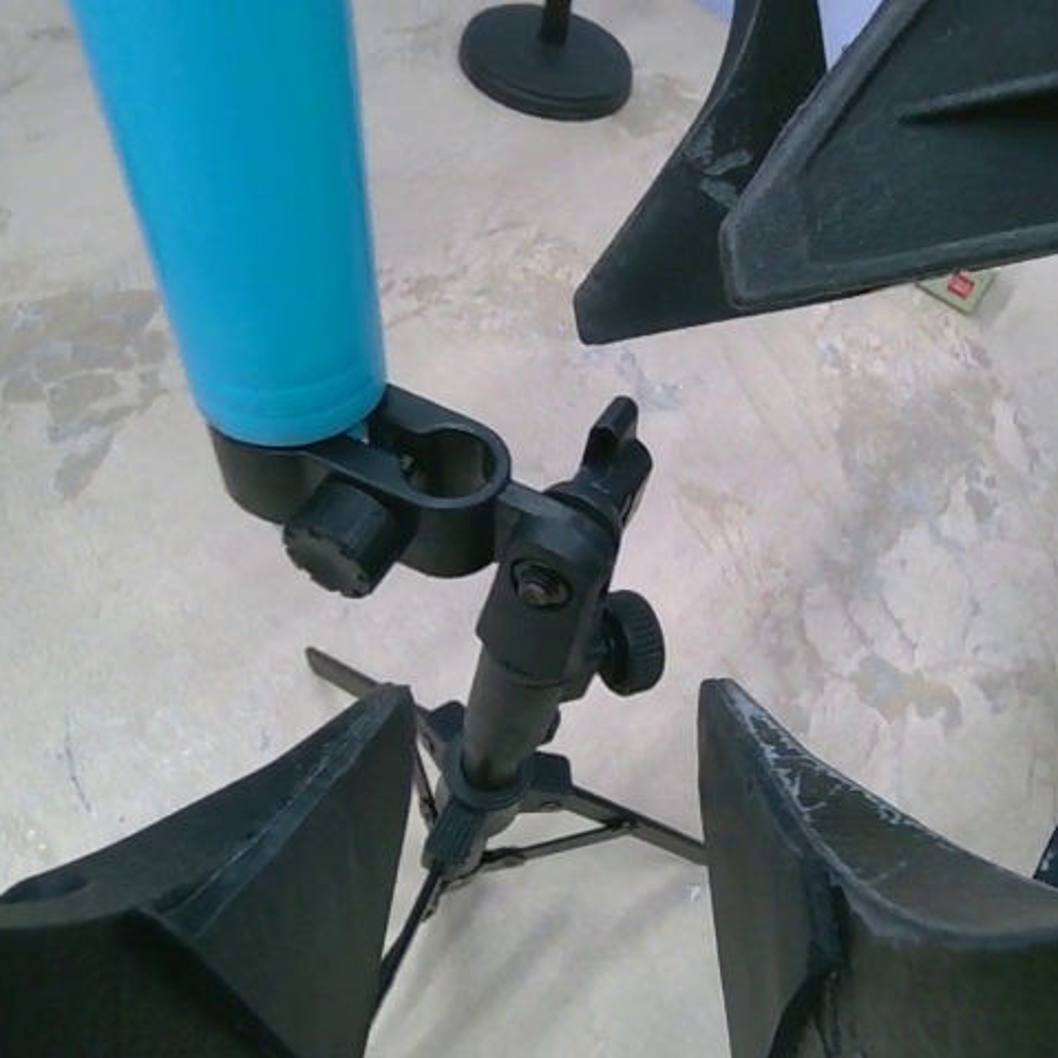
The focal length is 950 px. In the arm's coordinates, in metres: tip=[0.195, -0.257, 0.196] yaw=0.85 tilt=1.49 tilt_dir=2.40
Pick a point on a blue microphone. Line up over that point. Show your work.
Blue microphone: pixel (226, 89)
Going straight down, the gripper lands at: (448, 979)
Gap right in the picture ≈ -0.053 m
Gap up in the picture ≈ 0.039 m
Picture right, in the arm's axes = (cos(yaw), sin(yaw)) = (cos(0.85), sin(0.85)) = (0.660, 0.751)
Picture up, in the arm's axes = (-sin(yaw), cos(yaw)) = (-0.751, 0.660)
Move = gap right × picture right + gap up × picture up = -0.053 × (0.660, 0.751) + 0.039 × (-0.751, 0.660) = (-0.064, -0.014) m
New position = tip + move = (0.195, -0.257) + (-0.064, -0.014) = (0.131, -0.271) m
Distance to move = √((-0.064)² + (-0.014)²) = 0.066 m
Lined up already (within 0.02 m)? 0.066 ≥ 0.02, so no
